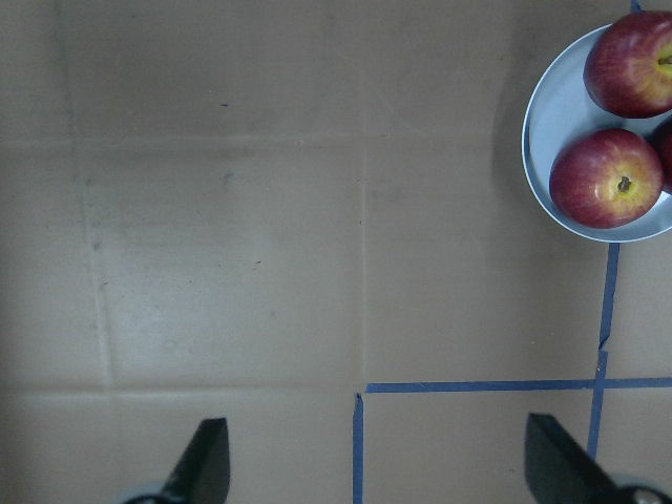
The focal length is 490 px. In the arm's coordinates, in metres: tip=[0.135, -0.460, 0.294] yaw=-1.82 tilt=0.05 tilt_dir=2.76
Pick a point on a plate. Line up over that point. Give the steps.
Plate: pixel (561, 114)
Spot straight below the gripper: (354, 268)
Gap right in the image ≈ 0.179 m
Gap up in the image ≈ 0.134 m
Image right, in the arm's axes = (cos(yaw), sin(yaw)) = (cos(-1.82), sin(-1.82)) = (-0.247, -0.969)
Image up, in the arm's axes = (-sin(yaw), cos(yaw)) = (0.969, -0.247)
Move = gap right × image right + gap up × image up = 0.179 × (-0.247, -0.969) + 0.134 × (0.969, -0.247) = (0.086, -0.207) m
New position = tip + move = (0.135, -0.460) + (0.086, -0.207) = (0.221, -0.667) m
Distance to move = √(0.086² + (-0.207)²) = 0.224 m
Lined up to begin with (within 0.02 m)? 0.224 ≥ 0.02, so no
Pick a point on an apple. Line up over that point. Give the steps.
Apple: pixel (605, 183)
Spot straight below the gripper: (354, 268)
Gap right in the image ≈ 0.188 m
Gap up in the image ≈ 0.077 m
Image right, in the arm's axes = (cos(yaw), sin(yaw)) = (cos(-1.82), sin(-1.82)) = (-0.247, -0.969)
Image up, in the arm's axes = (-sin(yaw), cos(yaw)) = (0.969, -0.247)
Move = gap right × image right + gap up × image up = 0.188 × (-0.247, -0.969) + 0.077 × (0.969, -0.247) = (0.028, -0.201) m
New position = tip + move = (0.135, -0.460) + (0.028, -0.201) = (0.163, -0.661) m
Distance to move = √(0.028² + (-0.201)²) = 0.203 m
Lined up to begin with (within 0.02 m)? 0.203 ≥ 0.02, so no
